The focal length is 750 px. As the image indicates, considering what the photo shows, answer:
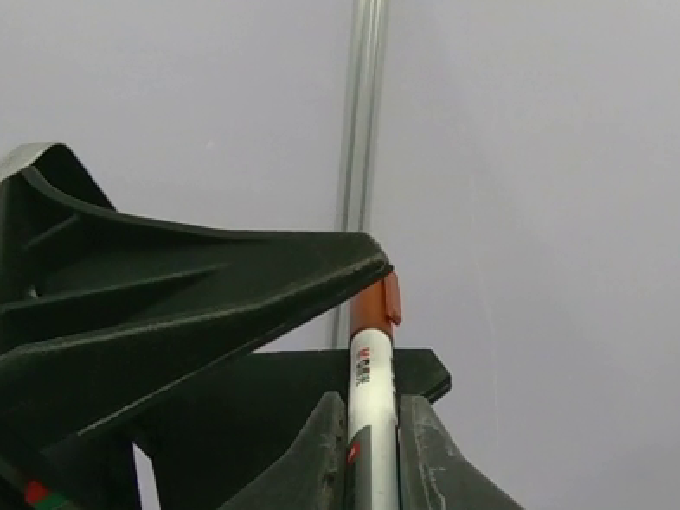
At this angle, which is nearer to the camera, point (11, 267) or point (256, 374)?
point (11, 267)

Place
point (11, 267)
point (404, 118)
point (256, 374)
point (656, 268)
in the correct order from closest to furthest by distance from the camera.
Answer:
point (11, 267), point (256, 374), point (656, 268), point (404, 118)

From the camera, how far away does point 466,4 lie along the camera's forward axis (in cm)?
86.5

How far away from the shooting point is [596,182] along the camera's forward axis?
757mm

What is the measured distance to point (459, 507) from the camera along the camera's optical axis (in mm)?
86

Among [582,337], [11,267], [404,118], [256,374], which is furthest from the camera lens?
[404,118]

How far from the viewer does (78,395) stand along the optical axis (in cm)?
15.1

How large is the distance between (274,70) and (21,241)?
691 millimetres

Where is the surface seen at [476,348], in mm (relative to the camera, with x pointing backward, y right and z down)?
(-841, 156, 107)

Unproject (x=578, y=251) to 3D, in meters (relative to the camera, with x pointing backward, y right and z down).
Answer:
(-0.766, 0.248, -0.003)

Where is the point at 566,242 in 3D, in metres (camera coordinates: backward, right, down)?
(-0.775, 0.238, -0.012)

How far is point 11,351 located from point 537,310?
2.299 feet

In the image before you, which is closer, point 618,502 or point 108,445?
point 108,445

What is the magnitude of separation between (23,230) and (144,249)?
0.035m

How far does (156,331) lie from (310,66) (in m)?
0.780

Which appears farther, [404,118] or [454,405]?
[404,118]

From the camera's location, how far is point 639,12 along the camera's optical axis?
73.6 centimetres

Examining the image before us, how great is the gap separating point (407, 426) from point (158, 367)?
0.190ft

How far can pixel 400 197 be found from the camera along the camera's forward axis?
91.6 cm

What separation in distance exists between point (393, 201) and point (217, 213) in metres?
0.229

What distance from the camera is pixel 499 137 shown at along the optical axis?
0.831 meters

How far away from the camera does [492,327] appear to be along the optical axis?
82.8cm

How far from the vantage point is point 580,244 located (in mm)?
765
